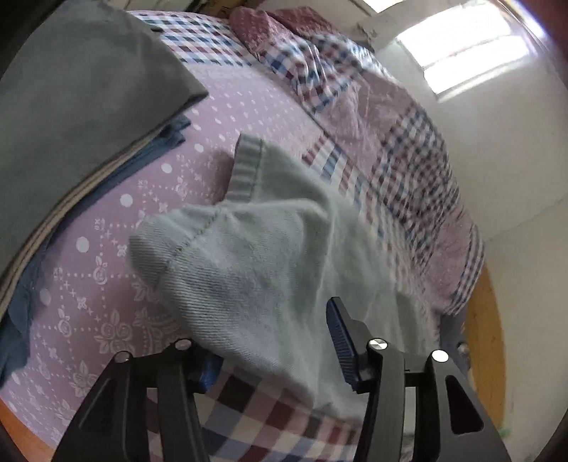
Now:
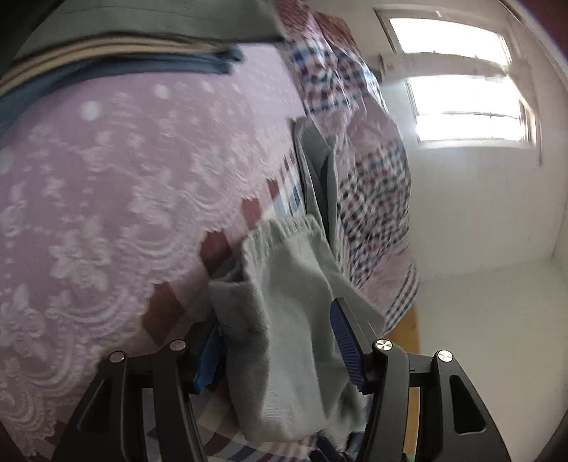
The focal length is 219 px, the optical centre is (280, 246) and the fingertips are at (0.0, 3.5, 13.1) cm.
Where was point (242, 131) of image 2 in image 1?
[216, 186]
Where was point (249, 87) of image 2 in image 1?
[217, 134]
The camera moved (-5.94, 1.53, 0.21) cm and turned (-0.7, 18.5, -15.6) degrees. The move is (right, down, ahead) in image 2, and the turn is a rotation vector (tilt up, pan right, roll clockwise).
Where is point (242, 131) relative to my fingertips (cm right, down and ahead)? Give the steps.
Same point in image 1: (216, 186)
Lens distortion: large, but it has little effect on this depth
With the camera's turn undone = (216, 186) rotated by (0.7, -18.5, 15.6) degrees = (152, 146)
Disparity in x = 152 - 242 = -90 px
Pixels from centre = 152 - 280 = -128 px
Depth = (focal length * move right - pixels from centre * move ahead) / disparity = (219 * (-5.94) - (-128) * 0.21) / (-90) = (-1300.86 - (-26.88)) / (-90) = -1273.98 / (-90) = 14.2 cm
Right of the camera ~ -2.7 cm
Down from the camera ~ -8.4 cm
Offset = (right, down, depth) - fingertips = (-2.7, -8.4, 14.2) - (0.0, 3.5, 13.1) = (-2.7, -11.9, 1.1) cm
Between the fingers? no
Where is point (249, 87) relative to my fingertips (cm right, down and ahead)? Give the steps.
Same point in image 1: (217, 134)
Lens distortion: large, but it has little effect on this depth
With the camera's turn undone = (217, 134) rotated by (0.7, -18.5, 15.6) degrees = (170, 90)
Disparity in x = 170 - 249 = -79 px
Pixels from centre = 170 - 280 = -110 px
Depth = (focal length * move right - pixels from centre * move ahead) / disparity = (219 * (-5.94) - (-110) * 0.21) / (-79) = (-1300.86 - (-23.1)) / (-79) = -1277.76 / (-79) = 16.2 cm
Right of the camera ~ -2.9 cm
Down from the camera ~ -14.8 cm
Offset = (right, down, depth) - fingertips = (-2.9, -14.8, 16.2) - (0.0, 3.5, 13.1) = (-2.9, -18.3, 3.1) cm
Between the fingers? no
